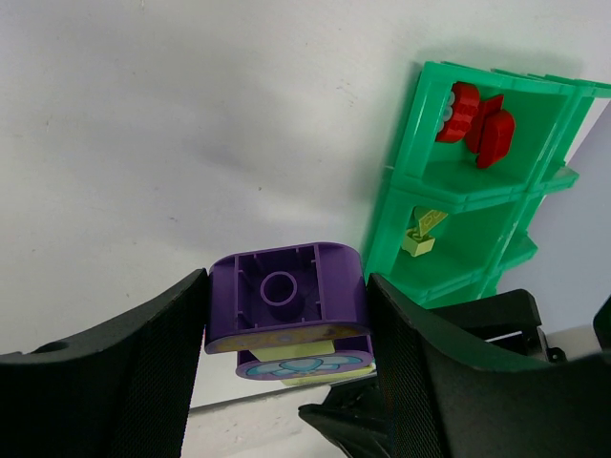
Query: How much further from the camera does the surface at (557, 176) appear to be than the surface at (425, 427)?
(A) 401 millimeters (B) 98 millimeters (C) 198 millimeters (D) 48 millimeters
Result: A
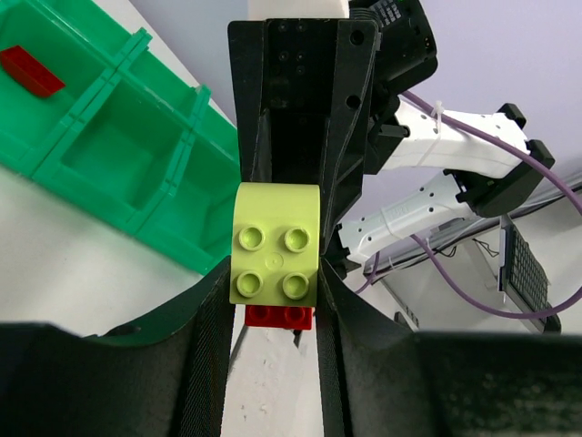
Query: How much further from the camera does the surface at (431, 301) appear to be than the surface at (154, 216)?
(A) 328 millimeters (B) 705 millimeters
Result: B
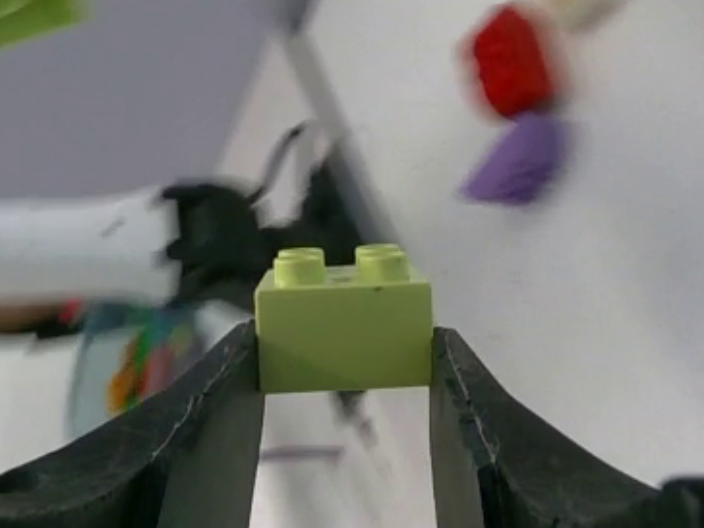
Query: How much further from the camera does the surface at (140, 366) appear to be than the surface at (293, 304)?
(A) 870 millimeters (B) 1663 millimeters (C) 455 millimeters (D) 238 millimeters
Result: A
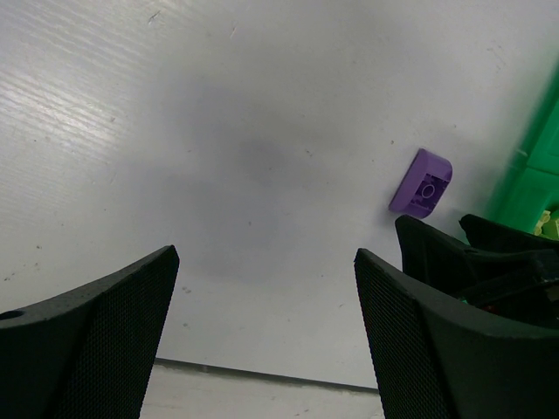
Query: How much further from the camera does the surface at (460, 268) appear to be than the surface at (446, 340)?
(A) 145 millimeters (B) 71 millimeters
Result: A
